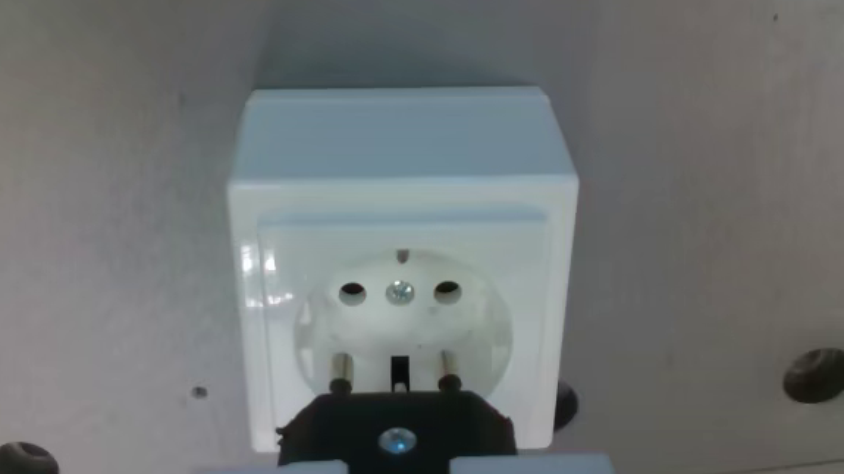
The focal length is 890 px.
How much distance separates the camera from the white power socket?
15.7 cm

